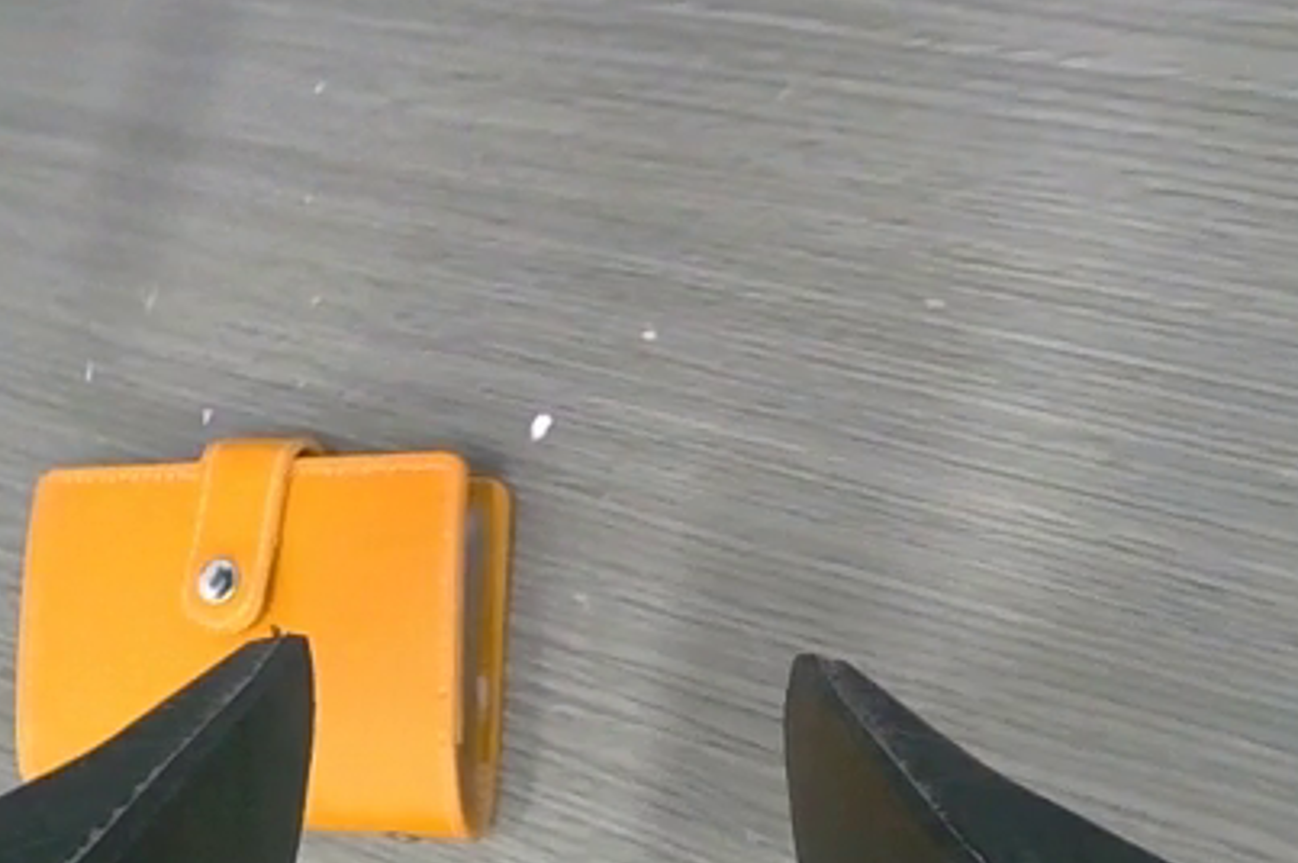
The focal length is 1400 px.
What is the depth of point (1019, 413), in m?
0.260
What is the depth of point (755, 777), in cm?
26.9
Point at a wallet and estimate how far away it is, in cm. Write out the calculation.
Location: (236, 545)
Endpoints: (19, 614), (505, 647)
Size in the image = sqrt((505 - 19)**2 + (647 - 614)**2) = 487 px
True size ~ 10.8 cm
Distance = focal length * true size / size in the image = 1400 * 10.8 / 487 = 31.0 cm
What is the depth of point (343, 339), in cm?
30.7
